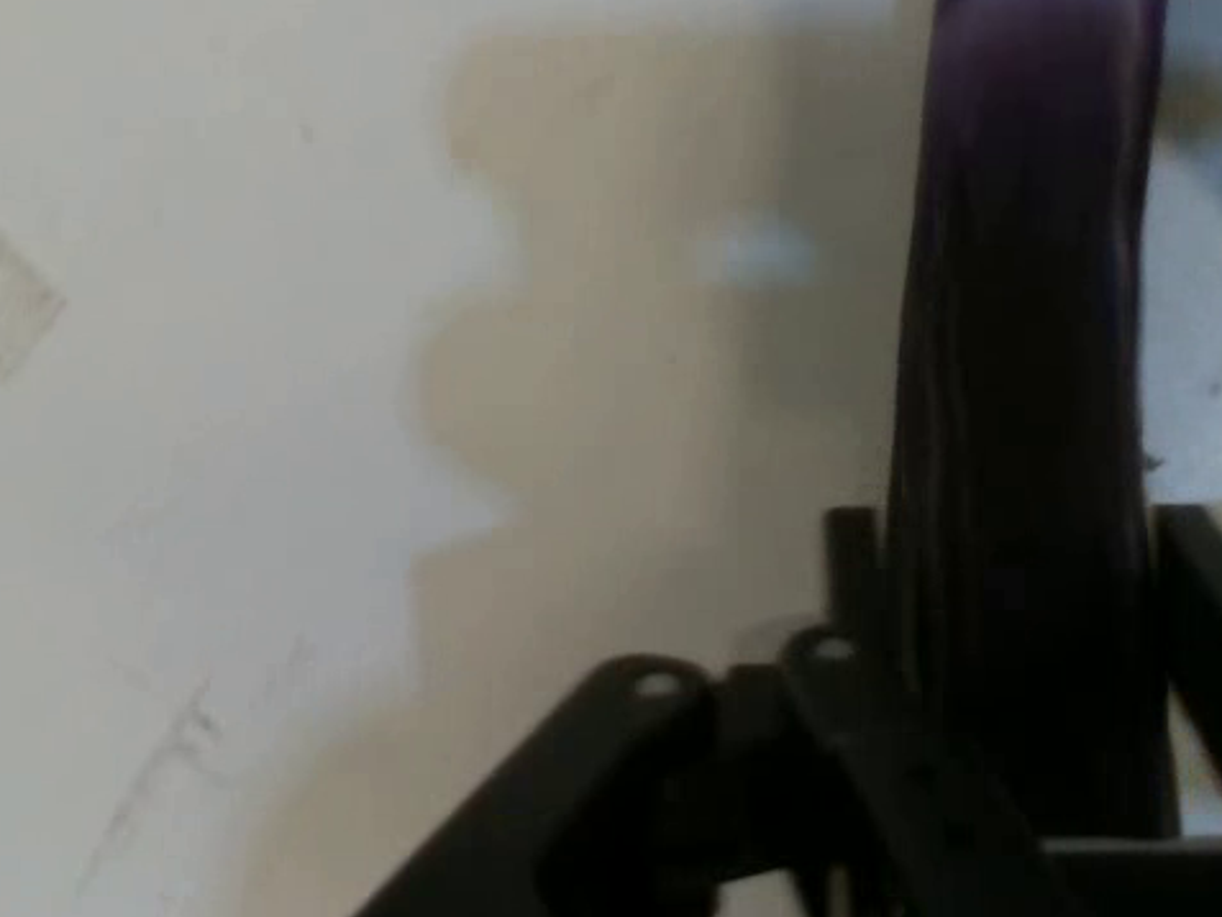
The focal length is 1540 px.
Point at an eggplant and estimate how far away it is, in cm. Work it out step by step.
Pixel: (1020, 559)
Edges: (906, 271), (1137, 272)
Apparent size = √((1137 - 906)² + (272 - 271)²) = 231 px
Real size ≈ 2.5 cm
Depth = focal length × real size / apparent size = 1540 × 2.5 / 231 = 16.7 cm
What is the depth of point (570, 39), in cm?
23.5
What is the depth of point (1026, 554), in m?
0.162
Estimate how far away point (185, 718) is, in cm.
24.3
